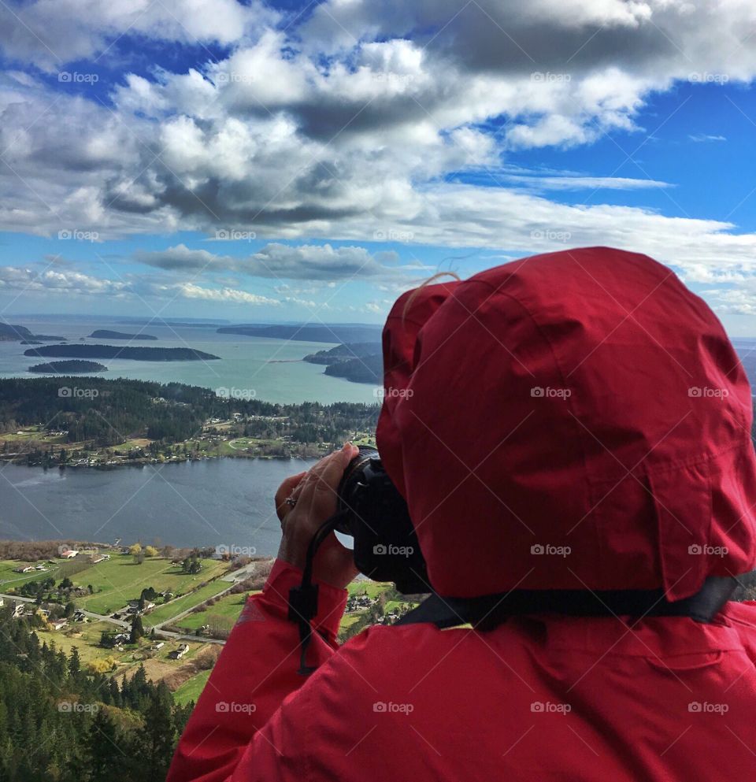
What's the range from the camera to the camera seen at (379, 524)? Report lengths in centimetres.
84.6 centimeters.
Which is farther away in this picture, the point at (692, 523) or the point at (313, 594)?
The point at (313, 594).
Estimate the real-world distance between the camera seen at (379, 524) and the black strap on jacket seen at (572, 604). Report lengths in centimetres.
22.3 centimeters.
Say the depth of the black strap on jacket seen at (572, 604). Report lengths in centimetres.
68.3 centimeters.
